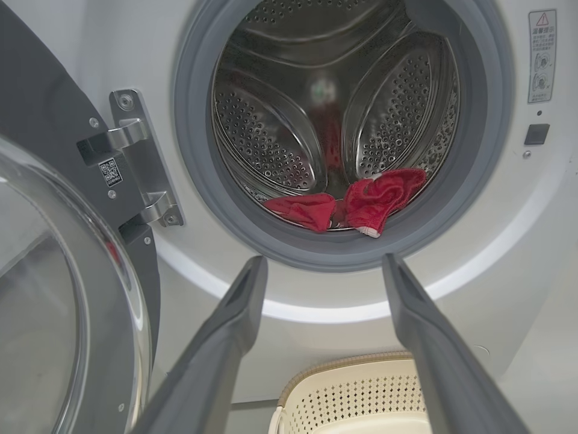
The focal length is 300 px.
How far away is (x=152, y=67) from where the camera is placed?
24.6 cm

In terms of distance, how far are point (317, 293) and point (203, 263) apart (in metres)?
0.142

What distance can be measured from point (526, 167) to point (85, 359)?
411mm

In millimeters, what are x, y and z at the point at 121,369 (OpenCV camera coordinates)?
(-128, 117, 237)

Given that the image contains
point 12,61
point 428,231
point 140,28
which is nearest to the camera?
point 12,61

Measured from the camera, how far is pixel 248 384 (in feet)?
1.500

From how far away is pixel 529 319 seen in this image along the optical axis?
0.381 m

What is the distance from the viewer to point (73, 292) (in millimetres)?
200

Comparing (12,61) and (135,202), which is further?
(135,202)

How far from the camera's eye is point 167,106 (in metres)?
0.263

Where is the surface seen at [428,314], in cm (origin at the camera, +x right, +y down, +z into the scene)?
(3.4, 2.4, 7.0)

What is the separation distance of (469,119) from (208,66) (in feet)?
0.805

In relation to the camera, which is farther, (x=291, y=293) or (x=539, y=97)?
(x=291, y=293)

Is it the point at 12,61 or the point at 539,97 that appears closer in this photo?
the point at 12,61

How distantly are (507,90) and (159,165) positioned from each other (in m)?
0.323

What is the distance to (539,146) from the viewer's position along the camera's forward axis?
26.6 centimetres

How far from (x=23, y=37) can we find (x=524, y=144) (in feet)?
1.299

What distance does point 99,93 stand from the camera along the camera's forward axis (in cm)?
24.7

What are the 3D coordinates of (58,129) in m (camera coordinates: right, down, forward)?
(-0.145, -0.055, 0.195)

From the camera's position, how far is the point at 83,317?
0.674 feet

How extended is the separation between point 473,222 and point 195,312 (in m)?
0.341

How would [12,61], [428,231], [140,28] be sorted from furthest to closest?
[428,231] → [140,28] → [12,61]

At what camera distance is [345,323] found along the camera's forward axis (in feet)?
1.240
